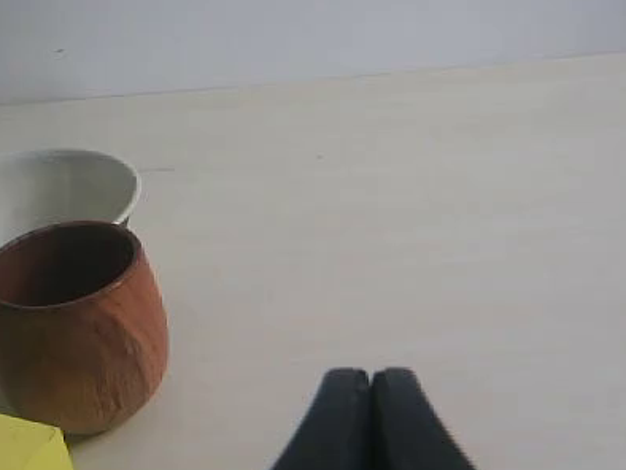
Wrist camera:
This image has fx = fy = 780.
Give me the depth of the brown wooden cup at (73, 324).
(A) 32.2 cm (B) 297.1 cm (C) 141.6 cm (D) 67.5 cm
(A) 32.2 cm
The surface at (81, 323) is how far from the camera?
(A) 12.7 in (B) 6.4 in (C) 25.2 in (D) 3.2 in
(A) 12.7 in
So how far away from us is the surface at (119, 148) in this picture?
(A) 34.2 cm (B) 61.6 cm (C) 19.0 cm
(B) 61.6 cm
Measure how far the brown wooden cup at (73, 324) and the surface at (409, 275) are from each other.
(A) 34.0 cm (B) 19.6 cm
(B) 19.6 cm
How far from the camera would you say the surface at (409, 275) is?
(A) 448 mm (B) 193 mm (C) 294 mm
(A) 448 mm
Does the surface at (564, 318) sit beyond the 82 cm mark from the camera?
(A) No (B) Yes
(A) No
